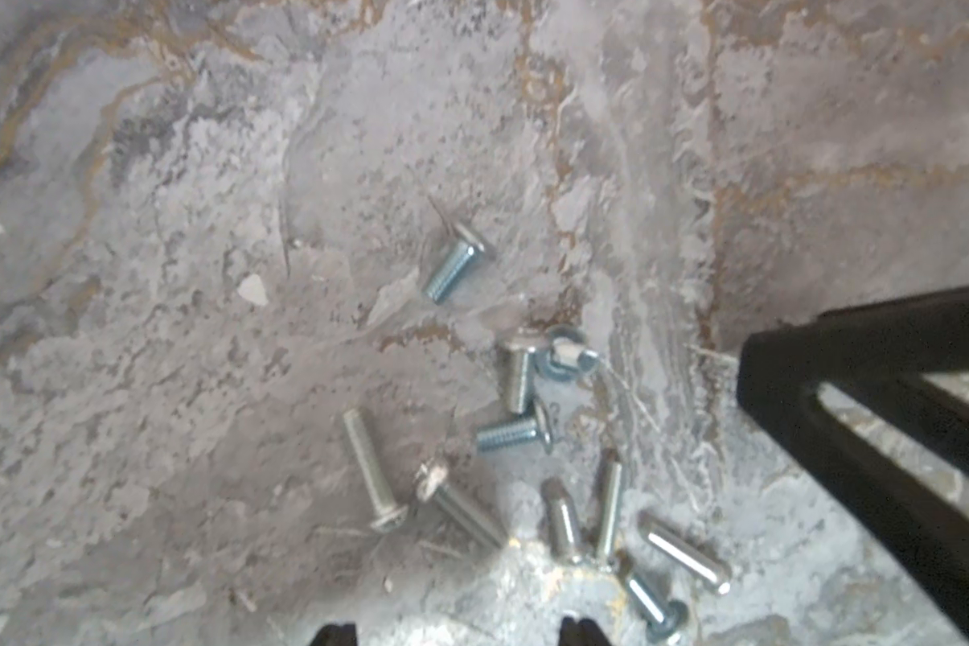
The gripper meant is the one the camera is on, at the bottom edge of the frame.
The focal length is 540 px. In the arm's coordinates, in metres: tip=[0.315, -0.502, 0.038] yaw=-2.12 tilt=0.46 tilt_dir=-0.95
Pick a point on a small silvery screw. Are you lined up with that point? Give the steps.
Small silvery screw: at (515, 431)
Going straight down, the gripper lands at: (441, 586)
Error right in the image ≈ 0.015 m
Error up in the image ≈ 0.030 m
Image right, in the arm's axes = (cos(yaw), sin(yaw)) = (cos(-2.12), sin(-2.12)) = (-0.522, -0.853)
Image up, in the arm's axes = (-sin(yaw), cos(yaw)) = (0.853, -0.522)
Move = error right · image right + error up · image up = 0.015 · (-0.522, -0.853) + 0.030 · (0.853, -0.522) = (0.018, -0.028) m
New position = tip + move = (0.315, -0.502) + (0.018, -0.028) = (0.333, -0.530) m
Distance to move = √(0.018² + (-0.028)²) = 0.033 m
Lined up (within 0.02 m)? 0.033 ≥ 0.02, so no
